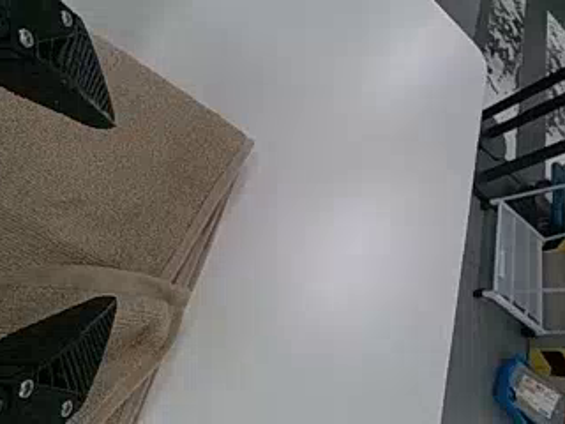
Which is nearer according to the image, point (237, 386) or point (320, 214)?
point (237, 386)

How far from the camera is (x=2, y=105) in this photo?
0.23 m

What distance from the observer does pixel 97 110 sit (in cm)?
16.9

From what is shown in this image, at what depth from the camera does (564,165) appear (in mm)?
2448

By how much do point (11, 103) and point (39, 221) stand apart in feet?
0.27

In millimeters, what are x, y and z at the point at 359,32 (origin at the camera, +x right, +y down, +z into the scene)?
(96, -225, 484)

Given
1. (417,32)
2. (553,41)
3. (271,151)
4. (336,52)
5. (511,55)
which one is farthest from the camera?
(553,41)

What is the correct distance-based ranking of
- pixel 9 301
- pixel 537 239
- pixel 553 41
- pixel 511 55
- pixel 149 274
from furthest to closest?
pixel 553 41 > pixel 511 55 > pixel 537 239 > pixel 149 274 > pixel 9 301

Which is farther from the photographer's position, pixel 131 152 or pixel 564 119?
pixel 564 119

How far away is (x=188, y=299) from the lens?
25.9cm

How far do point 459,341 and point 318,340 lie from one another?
160.5 centimetres

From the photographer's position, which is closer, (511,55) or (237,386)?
(237,386)

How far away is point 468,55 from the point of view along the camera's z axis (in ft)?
2.07

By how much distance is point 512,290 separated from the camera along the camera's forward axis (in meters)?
1.87

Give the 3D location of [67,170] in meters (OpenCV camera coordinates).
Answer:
(-0.140, -0.027, 0.241)

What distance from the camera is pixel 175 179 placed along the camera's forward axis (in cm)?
27.6

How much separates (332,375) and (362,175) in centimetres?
20.1

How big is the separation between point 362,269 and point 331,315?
0.06m

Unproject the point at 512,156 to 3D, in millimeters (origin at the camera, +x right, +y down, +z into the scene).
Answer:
(1410, -343, 2417)

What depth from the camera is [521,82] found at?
9.536ft

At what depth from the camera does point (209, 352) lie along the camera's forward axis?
271mm

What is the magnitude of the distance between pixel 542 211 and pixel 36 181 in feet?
9.21

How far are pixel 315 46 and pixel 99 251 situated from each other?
324 millimetres
